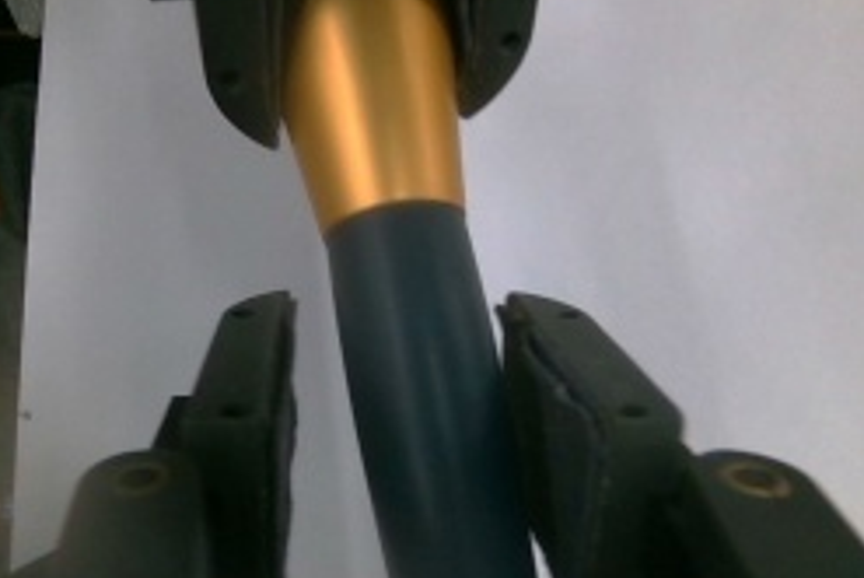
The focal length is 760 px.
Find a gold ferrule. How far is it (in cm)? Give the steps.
Location: (372, 61)
Opposite edges: (288, 61), (448, 48)
Apparent span = sqrt((448 - 288)**2 + (61 - 48)**2) = 161 px
True span ~ 2.0 cm
Distance from the camera = focal length * true span / apparent span = 760 * 2.0 / 161 = 9.4 cm
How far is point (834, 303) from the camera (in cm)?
17.1
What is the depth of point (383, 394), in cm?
8.6
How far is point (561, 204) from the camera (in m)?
0.184
